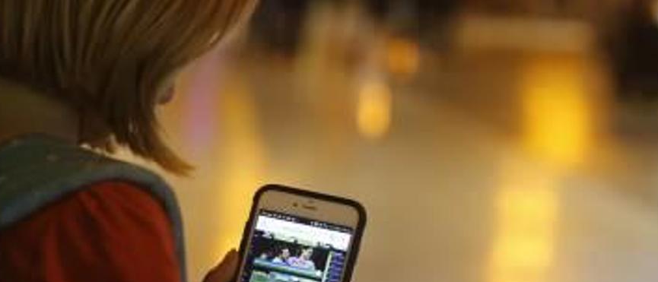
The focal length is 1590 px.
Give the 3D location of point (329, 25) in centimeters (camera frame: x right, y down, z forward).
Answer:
(0, -123, 1690)

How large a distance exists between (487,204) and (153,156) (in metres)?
4.33

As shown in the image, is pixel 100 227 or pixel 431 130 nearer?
pixel 100 227

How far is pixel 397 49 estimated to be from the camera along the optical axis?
1532 cm

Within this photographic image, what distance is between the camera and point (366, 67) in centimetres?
1308

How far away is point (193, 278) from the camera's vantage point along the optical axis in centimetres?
301

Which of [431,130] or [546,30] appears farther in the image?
[546,30]

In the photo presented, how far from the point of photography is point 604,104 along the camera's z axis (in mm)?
10789

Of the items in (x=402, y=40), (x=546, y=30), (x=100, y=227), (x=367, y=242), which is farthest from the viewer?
(x=546, y=30)

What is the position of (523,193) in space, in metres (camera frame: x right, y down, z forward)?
(0.71, 0.19, 5.82)

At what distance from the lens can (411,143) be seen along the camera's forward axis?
24.3 ft

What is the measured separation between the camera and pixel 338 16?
1655 centimetres

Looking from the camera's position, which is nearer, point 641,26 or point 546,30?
point 641,26

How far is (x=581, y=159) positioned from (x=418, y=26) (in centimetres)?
850

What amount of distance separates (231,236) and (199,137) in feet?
11.0

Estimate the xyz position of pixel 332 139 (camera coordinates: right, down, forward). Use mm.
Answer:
(17, -7, 7087)

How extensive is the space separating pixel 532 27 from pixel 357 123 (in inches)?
694

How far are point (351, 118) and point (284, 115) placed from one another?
0.39 metres

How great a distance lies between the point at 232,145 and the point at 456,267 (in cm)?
240

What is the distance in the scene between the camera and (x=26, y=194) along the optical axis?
1008mm

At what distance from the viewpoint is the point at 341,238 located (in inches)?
53.3

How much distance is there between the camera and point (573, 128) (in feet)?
29.1

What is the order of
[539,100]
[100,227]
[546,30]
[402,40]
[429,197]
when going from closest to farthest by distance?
[100,227], [429,197], [539,100], [402,40], [546,30]
